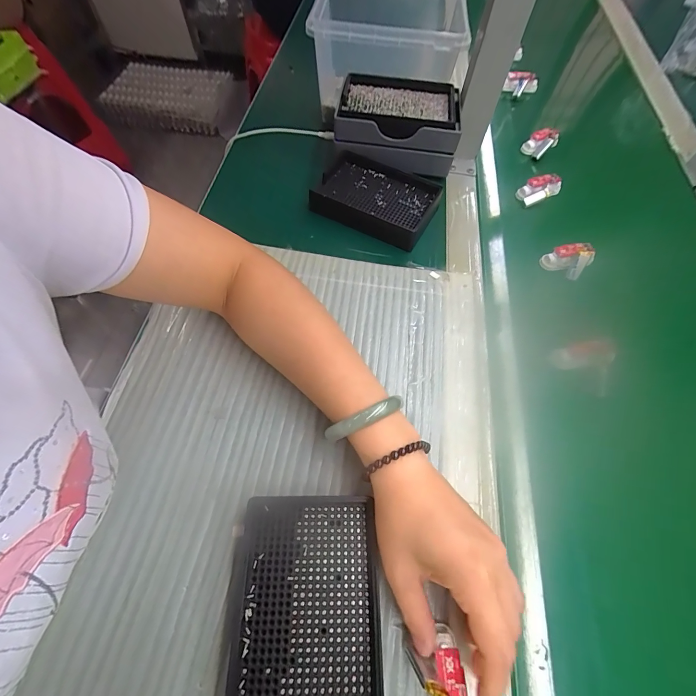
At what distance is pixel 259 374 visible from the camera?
31.9cm

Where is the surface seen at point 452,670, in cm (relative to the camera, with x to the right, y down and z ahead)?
(6.4, 19.7, 21.4)

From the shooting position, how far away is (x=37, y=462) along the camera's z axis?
0.562 ft

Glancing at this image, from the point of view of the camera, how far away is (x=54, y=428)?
0.179m

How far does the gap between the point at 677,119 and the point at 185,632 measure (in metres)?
0.872

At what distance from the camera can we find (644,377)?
0.481 m

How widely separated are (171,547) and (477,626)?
0.679ft

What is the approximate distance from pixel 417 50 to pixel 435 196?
0.175 m

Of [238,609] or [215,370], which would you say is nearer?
[238,609]

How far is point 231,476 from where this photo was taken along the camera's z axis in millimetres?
282

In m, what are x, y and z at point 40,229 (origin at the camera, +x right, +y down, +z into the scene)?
(-0.164, -0.063, 0.187)

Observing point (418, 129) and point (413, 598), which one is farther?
point (418, 129)

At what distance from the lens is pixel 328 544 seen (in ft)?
0.812

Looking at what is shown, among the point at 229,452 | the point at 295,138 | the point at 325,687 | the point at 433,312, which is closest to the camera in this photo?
the point at 325,687

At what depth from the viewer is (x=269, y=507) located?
25.5 centimetres

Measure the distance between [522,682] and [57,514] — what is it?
0.991 feet

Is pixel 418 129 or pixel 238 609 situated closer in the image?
pixel 238 609

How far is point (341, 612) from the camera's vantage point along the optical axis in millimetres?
229

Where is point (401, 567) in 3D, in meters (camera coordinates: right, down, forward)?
(0.032, 0.133, 0.213)

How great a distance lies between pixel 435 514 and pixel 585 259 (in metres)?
0.342

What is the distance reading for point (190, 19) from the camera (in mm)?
1803

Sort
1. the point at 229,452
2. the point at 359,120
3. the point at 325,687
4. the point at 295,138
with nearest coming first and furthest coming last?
the point at 325,687 < the point at 229,452 < the point at 359,120 < the point at 295,138

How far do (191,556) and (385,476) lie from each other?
5.99 inches
